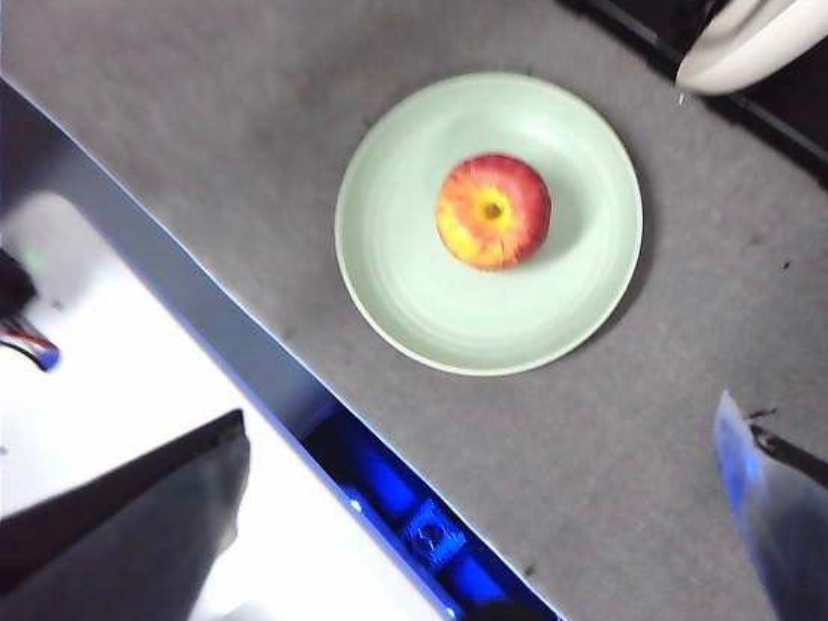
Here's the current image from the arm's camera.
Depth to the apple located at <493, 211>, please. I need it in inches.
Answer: The depth is 15 in.
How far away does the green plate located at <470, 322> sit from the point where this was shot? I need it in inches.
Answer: I'd say 17 in.
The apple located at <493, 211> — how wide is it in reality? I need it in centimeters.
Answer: 7 cm, roughly.
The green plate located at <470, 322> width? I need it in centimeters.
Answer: 20 cm, roughly.
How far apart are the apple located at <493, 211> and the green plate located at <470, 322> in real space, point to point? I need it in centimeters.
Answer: The distance is about 8 cm.
